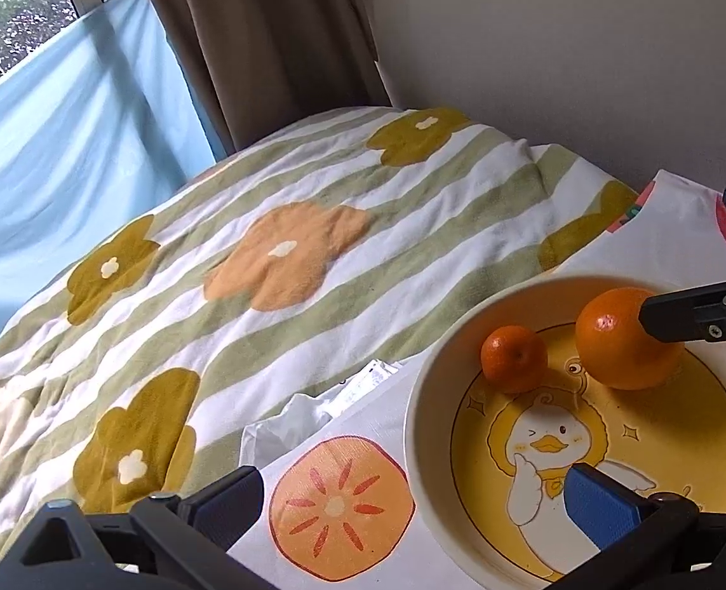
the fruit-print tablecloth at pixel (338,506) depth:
243 mm
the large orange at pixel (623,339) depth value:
209 mm
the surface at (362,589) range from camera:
204 mm
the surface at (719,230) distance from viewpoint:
291 mm
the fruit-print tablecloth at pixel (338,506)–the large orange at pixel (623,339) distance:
176 mm
